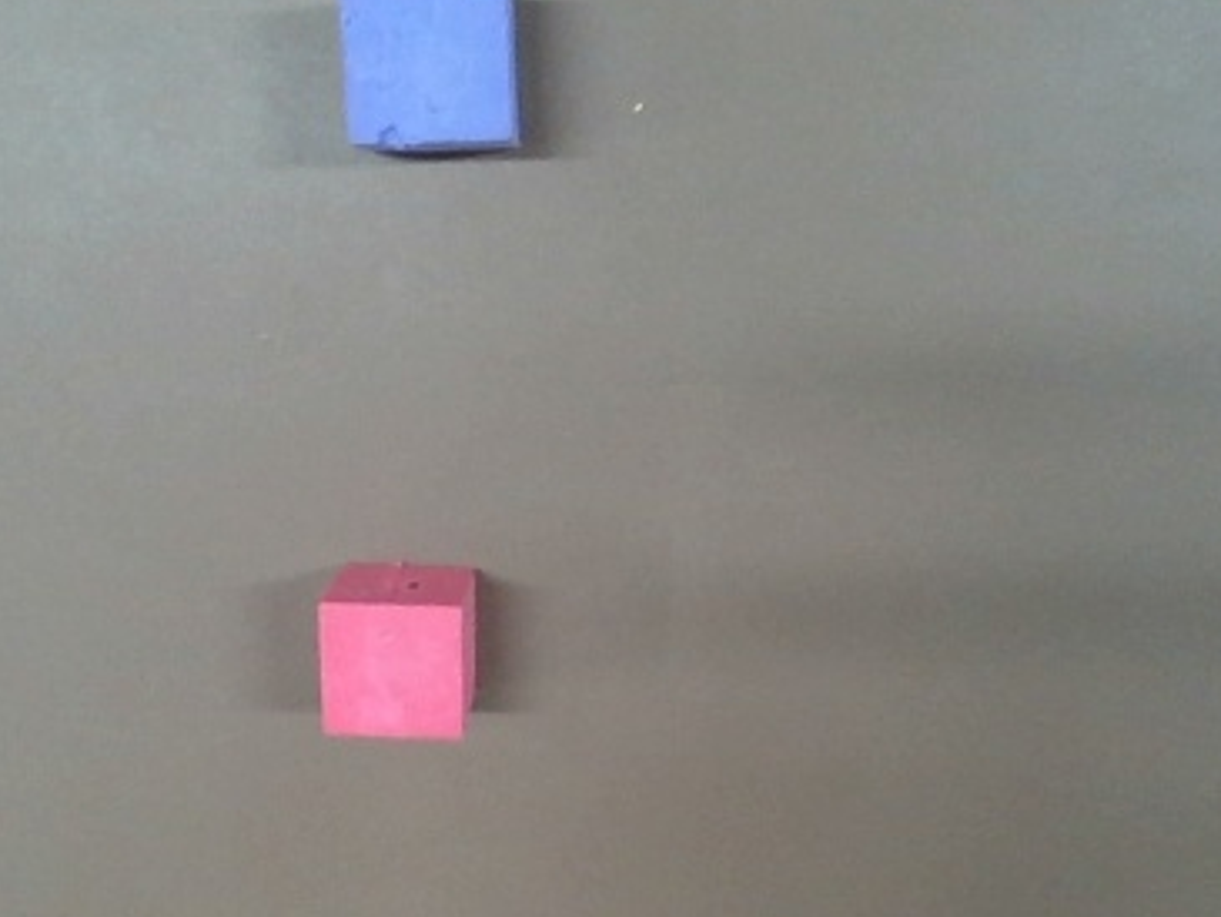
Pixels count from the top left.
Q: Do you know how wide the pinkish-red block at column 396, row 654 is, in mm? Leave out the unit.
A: 65
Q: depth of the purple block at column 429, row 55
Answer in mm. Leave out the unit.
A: 469
